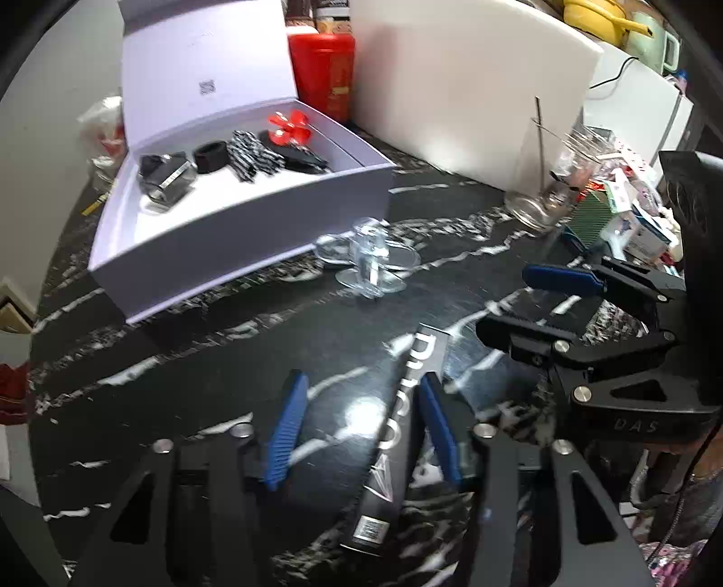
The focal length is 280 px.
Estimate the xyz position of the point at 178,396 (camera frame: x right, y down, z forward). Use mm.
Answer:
(-108, 54, 133)

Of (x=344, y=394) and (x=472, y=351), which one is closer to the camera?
(x=344, y=394)

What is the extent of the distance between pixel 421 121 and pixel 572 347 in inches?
12.02

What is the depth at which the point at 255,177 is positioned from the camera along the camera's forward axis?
253 mm

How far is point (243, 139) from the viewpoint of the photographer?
0.26m

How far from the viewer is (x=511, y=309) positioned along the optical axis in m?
0.19

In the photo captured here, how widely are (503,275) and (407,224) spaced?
9.4 centimetres

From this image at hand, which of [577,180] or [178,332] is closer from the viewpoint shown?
[178,332]

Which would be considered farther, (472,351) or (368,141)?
(368,141)

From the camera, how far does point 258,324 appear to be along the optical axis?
16.6cm

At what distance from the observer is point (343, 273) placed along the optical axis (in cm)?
19.5

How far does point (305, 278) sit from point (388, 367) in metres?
0.08

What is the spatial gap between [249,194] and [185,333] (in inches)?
5.84

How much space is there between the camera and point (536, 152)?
209mm

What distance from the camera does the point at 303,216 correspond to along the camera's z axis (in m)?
0.18

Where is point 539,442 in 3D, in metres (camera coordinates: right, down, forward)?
(0.115, 0.088, 0.135)

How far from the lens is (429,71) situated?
0.731 ft
